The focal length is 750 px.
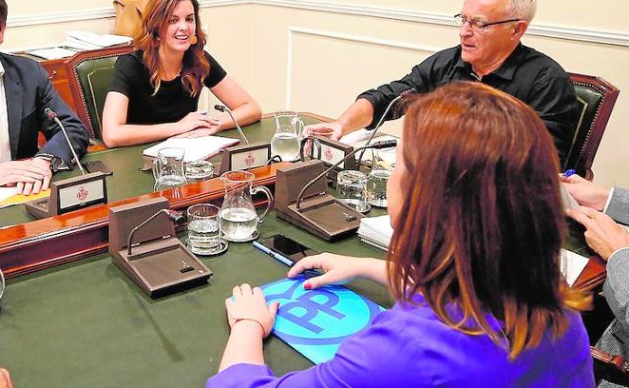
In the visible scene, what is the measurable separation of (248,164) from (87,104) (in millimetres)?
1093

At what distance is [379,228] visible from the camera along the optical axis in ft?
6.05

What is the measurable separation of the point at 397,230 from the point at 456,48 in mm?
2154

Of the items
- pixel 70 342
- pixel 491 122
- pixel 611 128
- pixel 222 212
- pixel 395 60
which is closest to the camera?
pixel 491 122

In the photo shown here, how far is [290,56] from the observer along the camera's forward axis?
5137mm

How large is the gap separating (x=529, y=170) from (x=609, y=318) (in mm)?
1192

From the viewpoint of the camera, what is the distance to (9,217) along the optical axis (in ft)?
6.31

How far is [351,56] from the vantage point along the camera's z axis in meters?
4.67

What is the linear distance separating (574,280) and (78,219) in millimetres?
1158

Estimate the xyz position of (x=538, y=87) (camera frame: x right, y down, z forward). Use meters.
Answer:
(0.78, -0.36, 2.76)

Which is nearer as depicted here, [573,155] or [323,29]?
[573,155]

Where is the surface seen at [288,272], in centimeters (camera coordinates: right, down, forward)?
(-6, 17, 165)

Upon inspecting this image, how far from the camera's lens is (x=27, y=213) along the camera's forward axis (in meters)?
1.94

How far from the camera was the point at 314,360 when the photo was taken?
4.33 feet

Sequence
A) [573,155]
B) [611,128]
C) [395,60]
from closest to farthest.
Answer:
[573,155], [611,128], [395,60]

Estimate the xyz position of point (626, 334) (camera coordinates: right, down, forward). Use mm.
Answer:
(678, 310, 1688)

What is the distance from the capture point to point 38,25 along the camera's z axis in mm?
4243

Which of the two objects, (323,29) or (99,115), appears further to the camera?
(323,29)

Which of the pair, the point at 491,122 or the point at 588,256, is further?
the point at 588,256

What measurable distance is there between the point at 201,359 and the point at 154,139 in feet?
5.01

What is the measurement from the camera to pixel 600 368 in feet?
5.12

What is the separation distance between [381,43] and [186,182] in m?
2.50

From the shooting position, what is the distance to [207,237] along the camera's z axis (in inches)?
69.7
